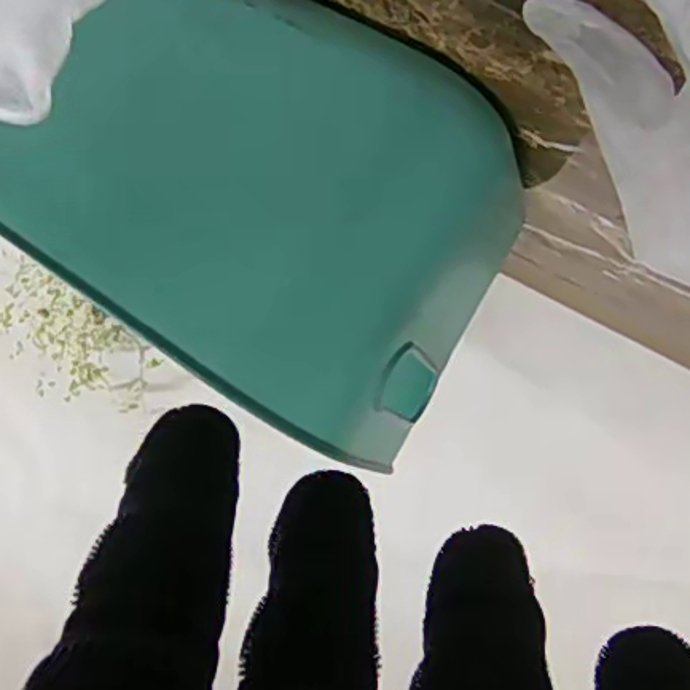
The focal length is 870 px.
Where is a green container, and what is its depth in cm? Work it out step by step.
Location: (262, 184)
Opposite edges: (142, 336), (343, 14)
Size in pixels = sqrt((343 - 142)^2 + (336 - 14)^2) = 380 px
Real size ≈ 14.6 cm
Distance = focal length * real size / size in pixels = 870 * 14.6 / 380 = 33.4 cm
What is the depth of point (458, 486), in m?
0.61
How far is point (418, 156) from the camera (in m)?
0.32
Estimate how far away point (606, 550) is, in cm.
56.1
